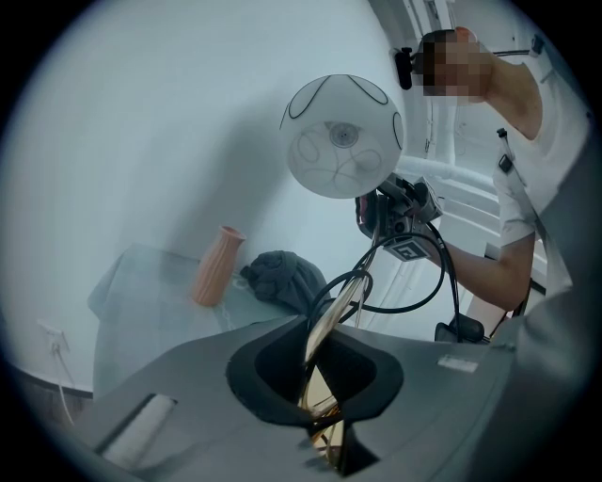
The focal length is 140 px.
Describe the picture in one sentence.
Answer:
A fisheye view shows a person in a white top holding a cabled device near a round white lampshade, with a vase and dark cloth on a surface by a pale wall.
Is the spot at pixel (215, 282) further away from the camera than the spot at pixel (182, 207)?
Answer:
no
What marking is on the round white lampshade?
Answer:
Dark curving swirl lines
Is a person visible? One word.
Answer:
Yes
Depth of the peach ribbed vase near (217, 265) from the viewer?
Answer:
The peach ribbed vase near (217, 265) lies at roughly 181 mm from the camera.
